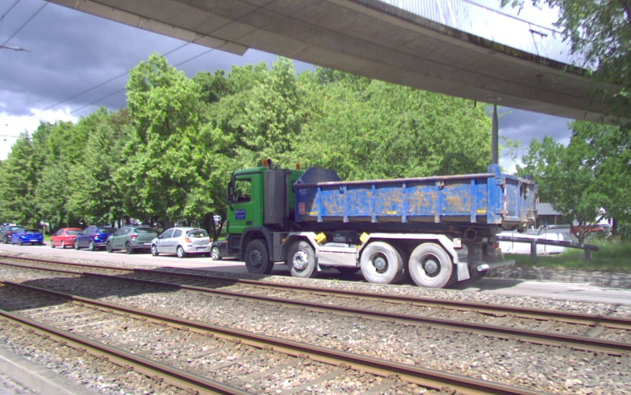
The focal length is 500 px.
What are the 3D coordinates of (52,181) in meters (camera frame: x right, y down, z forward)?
(-24.35, -1.39, 47.86)

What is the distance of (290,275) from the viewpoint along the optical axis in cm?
1410

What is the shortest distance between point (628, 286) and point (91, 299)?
12.3 metres

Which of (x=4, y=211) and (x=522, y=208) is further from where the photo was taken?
(x=4, y=211)

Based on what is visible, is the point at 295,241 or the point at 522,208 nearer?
the point at 522,208

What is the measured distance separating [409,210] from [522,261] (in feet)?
8.99

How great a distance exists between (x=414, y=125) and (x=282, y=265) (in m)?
13.2

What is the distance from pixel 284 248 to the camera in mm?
13599

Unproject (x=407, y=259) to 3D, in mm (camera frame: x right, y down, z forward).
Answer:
(2180, 1407, 11500)

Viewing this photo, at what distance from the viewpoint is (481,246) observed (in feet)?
33.4

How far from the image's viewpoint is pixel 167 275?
49.5 ft

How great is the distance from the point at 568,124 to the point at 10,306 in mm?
54018

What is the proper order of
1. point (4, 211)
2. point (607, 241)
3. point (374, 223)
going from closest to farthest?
point (374, 223), point (607, 241), point (4, 211)

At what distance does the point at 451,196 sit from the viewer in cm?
1065

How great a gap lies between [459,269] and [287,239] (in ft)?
15.9

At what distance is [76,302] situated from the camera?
33.4 feet

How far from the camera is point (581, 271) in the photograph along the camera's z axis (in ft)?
45.0

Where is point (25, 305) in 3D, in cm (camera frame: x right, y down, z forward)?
(-573, 210, 1012)

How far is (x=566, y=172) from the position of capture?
45.6 meters

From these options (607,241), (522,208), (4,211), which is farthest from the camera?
(4,211)

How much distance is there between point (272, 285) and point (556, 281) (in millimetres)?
7517

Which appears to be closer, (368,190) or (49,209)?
(368,190)

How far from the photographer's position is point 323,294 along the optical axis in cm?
1044
